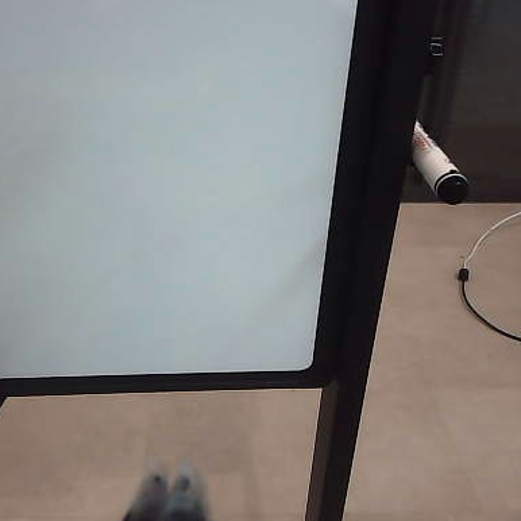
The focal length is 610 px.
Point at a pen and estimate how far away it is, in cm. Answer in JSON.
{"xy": [435, 166], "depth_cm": 31.4}
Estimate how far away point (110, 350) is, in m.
0.423
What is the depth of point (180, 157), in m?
0.350
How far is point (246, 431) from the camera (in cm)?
133.9
